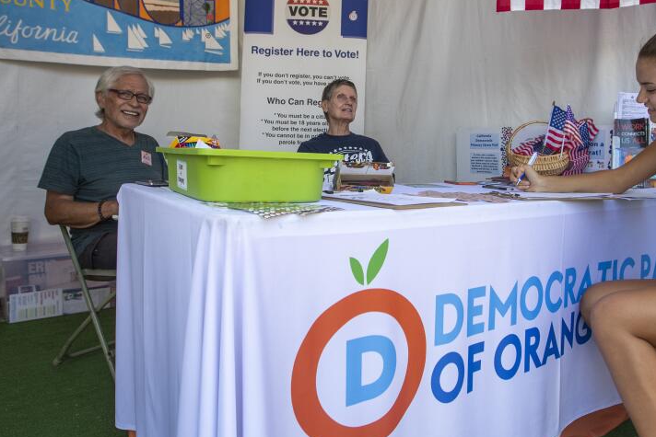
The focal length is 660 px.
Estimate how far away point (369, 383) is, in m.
1.36
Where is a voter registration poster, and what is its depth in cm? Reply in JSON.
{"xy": [298, 50], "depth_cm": 399.1}
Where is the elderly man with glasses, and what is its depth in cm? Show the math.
Location: (101, 166)
Opposite edges: (79, 260), (134, 68)
Span in the image = sqrt((134 - 79)^2 + (260 - 68)^2) = 200 px
Real span: about 76.6 cm
Depth = focal length * real span / span in the image = 660 * 76.6 / 200 = 252.8 cm
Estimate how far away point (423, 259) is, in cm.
143.5
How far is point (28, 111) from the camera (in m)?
3.40
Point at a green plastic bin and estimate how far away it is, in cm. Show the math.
Location: (247, 174)
Opposite edges: (168, 172), (342, 159)
Span in the image = sqrt((342 - 168)^2 + (172 - 159)^2) = 174 px
Real span: about 37.1 cm
Depth = focal length * real span / span in the image = 660 * 37.1 / 174 = 140.7 cm
